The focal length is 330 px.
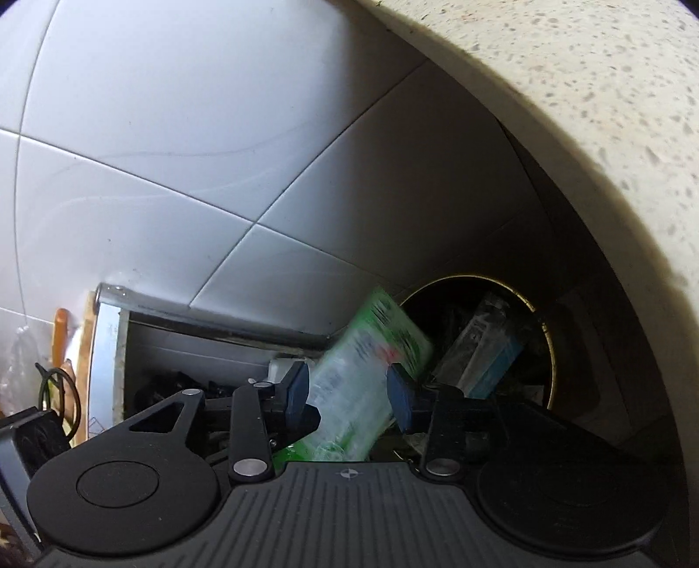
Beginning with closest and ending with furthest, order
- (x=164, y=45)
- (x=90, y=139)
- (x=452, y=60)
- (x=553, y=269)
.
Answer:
(x=452, y=60) → (x=164, y=45) → (x=90, y=139) → (x=553, y=269)

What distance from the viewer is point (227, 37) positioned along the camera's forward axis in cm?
14.5

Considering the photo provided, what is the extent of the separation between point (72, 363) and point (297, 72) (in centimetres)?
37.4

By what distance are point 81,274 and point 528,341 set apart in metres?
0.51

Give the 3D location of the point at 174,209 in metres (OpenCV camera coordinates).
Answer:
(-0.156, -0.077, 0.254)

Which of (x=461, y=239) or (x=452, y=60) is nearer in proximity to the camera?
(x=452, y=60)

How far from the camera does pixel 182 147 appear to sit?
206 millimetres

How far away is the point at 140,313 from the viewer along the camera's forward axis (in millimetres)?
318

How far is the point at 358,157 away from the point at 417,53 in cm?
10.1

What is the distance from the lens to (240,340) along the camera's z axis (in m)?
0.42

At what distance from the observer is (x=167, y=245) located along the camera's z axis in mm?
288

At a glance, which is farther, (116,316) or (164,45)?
(116,316)

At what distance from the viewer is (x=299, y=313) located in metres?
0.46

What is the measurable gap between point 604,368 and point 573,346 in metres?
0.08

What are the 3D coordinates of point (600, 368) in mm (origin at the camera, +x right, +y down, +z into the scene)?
(493, 143, 498)

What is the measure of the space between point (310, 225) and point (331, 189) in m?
0.05

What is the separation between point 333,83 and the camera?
0.19m

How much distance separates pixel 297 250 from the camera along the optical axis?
34.4cm

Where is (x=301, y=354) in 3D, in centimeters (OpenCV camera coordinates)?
(-7.7, 9.0, 50.0)

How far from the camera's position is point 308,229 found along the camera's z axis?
318mm

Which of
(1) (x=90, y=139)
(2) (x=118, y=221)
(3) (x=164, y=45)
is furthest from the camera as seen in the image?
(2) (x=118, y=221)

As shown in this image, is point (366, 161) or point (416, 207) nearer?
point (366, 161)

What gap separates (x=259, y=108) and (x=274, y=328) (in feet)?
1.07
